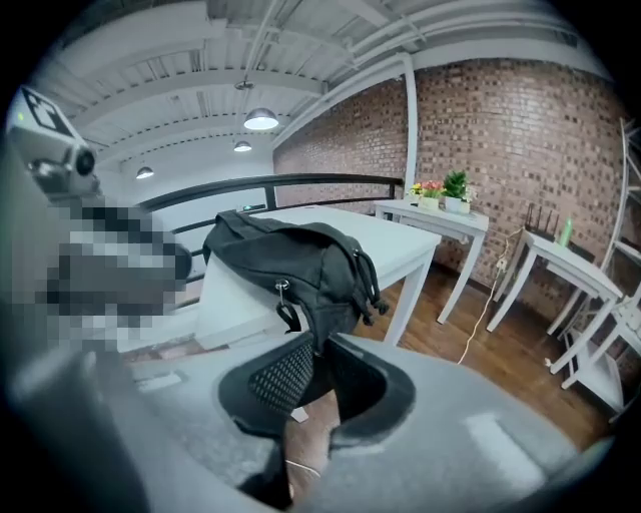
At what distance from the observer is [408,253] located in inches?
11.78

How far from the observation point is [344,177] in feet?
3.980

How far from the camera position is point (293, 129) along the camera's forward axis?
10.885 feet

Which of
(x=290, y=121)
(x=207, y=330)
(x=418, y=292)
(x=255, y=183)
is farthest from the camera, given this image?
(x=290, y=121)

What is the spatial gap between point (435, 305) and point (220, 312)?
1.500 m

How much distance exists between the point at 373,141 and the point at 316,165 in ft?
5.160

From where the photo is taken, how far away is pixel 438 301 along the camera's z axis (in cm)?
114.9

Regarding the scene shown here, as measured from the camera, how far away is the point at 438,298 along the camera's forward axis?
118.1 centimetres

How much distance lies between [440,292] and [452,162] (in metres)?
1.320

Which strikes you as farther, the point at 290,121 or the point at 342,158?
the point at 290,121

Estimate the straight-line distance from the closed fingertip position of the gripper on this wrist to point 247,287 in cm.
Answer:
15.4

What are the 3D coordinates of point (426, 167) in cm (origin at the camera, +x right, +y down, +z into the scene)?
(115.8, -99.9, 137.0)

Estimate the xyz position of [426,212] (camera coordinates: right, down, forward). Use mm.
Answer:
(645, -274, 825)

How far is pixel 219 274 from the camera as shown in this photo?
0.819 feet

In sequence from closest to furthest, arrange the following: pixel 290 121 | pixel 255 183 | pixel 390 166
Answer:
pixel 255 183 → pixel 390 166 → pixel 290 121

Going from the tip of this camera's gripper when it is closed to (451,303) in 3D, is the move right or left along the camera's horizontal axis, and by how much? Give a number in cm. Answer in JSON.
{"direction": "right", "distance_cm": 88.5}

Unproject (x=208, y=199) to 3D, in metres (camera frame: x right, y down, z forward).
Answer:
(-3.909, -1.940, 4.290)

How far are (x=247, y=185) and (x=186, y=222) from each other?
5.293 metres

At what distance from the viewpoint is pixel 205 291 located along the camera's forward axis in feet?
0.672

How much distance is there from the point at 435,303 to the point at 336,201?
1.268 meters

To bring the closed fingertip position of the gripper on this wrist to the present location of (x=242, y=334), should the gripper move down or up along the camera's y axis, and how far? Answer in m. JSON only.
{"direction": "down", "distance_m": 0.041}

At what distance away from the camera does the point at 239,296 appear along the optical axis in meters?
0.198

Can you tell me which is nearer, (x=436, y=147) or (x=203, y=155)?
(x=436, y=147)

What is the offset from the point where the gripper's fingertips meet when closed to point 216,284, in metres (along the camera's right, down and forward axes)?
(-0.172, -0.007, 0.116)

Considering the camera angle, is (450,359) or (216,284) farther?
(450,359)

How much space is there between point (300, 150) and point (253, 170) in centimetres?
234.9

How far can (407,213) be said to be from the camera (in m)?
0.954
